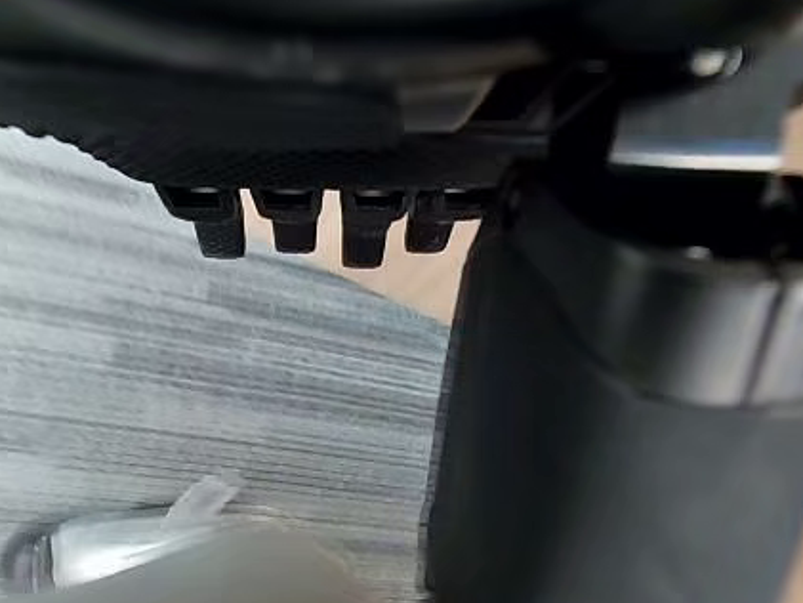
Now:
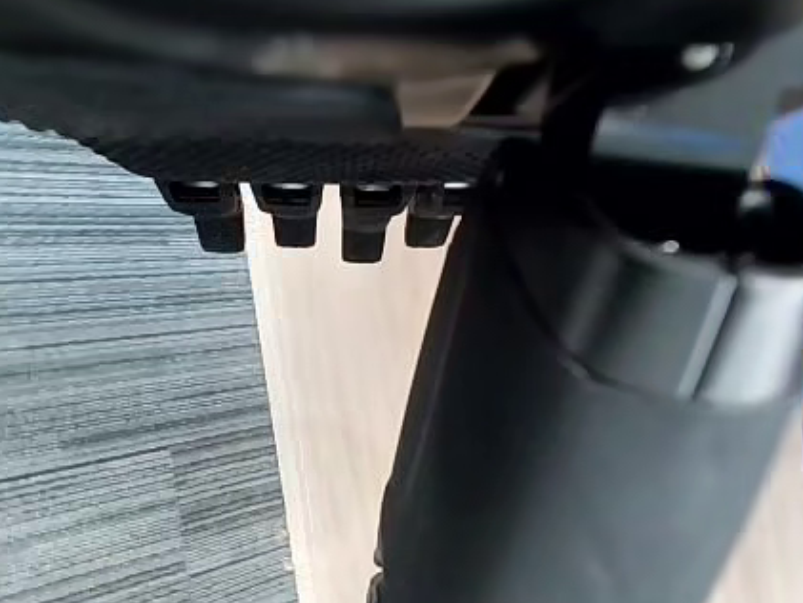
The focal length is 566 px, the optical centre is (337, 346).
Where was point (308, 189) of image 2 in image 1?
on the gripper
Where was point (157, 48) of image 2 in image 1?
on the gripper
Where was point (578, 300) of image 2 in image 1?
on the gripper
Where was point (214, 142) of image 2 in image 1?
on the gripper
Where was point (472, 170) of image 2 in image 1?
on the gripper
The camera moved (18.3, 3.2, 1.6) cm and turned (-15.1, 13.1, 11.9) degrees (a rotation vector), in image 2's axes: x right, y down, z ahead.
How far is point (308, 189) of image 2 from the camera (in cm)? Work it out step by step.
In image 1: it moves with the camera, so can't triangulate
Estimated depth ~ 12.0 cm
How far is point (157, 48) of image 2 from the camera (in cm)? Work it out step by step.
In image 1: it moves with the camera, so can't triangulate
Estimated depth ~ 4.7 cm
